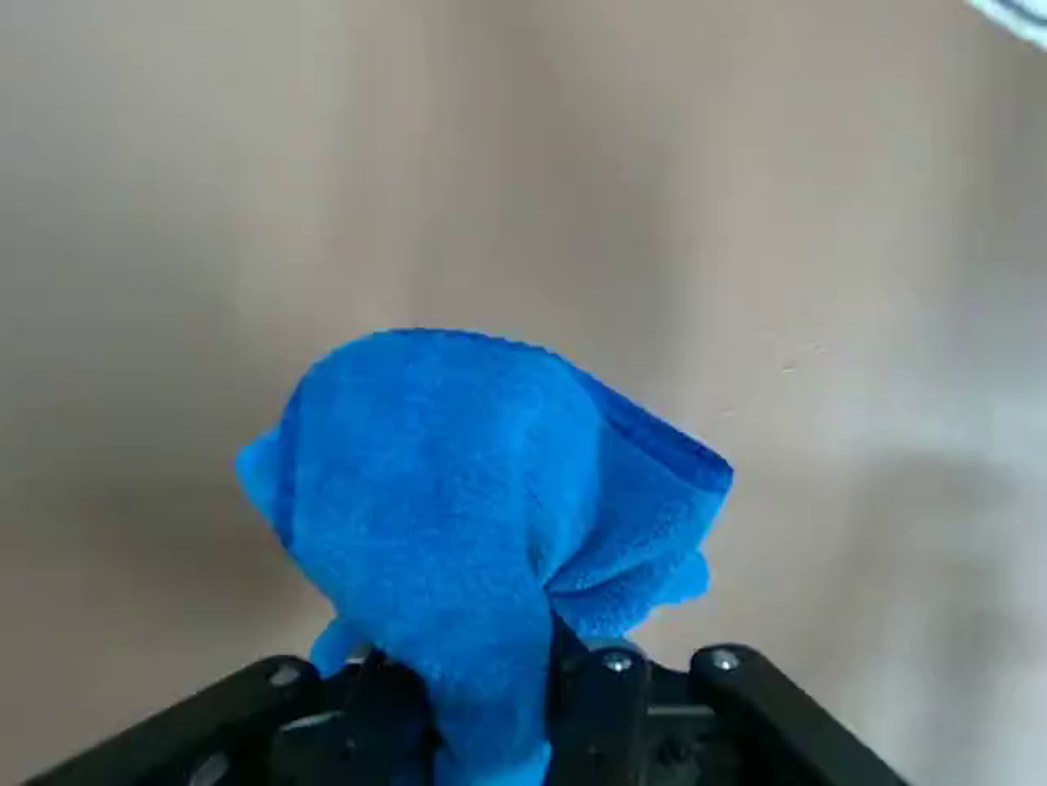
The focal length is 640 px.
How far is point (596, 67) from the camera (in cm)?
27.1
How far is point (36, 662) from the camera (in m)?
0.18
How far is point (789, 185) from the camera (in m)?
0.33
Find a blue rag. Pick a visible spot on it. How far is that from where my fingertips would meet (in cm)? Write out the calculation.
Where the fingertips would meet: pixel (492, 608), depth ≈ 15.6 cm
Blue rag: pixel (460, 487), depth ≈ 10.5 cm
Forward = object depth - fingertip depth = 10.5 - 15.6 = -5.1 cm
Right of the fingertips ≈ -0.3 cm
Down from the fingertips ≈ -3.7 cm
Total distance = sqrt(forward^2 + right^2 + down^2) = sqrt((-5.1)^2 + (-0.3)^2 + (-3.7)^2) = 6.3 cm
